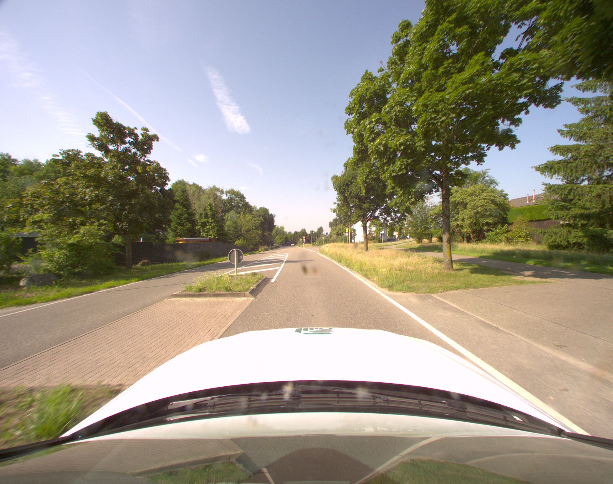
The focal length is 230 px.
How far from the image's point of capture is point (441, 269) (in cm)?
811

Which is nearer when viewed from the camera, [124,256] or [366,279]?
[366,279]

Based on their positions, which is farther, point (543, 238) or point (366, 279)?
point (543, 238)

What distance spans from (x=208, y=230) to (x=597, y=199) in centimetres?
3338

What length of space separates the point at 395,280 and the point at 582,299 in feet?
12.7

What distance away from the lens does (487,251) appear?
1524 cm

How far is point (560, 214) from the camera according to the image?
14.2 metres

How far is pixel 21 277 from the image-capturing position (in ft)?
28.8

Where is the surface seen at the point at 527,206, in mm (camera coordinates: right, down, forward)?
(21280, -3306, 22505)

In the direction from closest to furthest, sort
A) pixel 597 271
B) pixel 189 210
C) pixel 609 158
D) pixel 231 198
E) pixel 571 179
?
pixel 597 271 < pixel 609 158 < pixel 571 179 < pixel 189 210 < pixel 231 198

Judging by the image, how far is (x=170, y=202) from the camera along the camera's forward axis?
563 inches

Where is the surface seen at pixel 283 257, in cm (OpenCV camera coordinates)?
(-224, 141, 1895)

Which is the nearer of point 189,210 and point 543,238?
point 543,238

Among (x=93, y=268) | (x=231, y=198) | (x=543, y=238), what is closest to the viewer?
(x=93, y=268)

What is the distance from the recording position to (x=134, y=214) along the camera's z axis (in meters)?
13.2

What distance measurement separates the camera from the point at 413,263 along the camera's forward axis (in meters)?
10.6

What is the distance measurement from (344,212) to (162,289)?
1702cm

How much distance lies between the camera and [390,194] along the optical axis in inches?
393

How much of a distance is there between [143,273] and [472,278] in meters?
13.6

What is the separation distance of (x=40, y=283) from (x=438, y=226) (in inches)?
1376

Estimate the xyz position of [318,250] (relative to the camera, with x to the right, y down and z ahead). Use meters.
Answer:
(0.96, 1.26, 29.59)

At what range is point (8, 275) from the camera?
28.1 feet

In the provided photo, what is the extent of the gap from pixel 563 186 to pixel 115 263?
82.3 feet
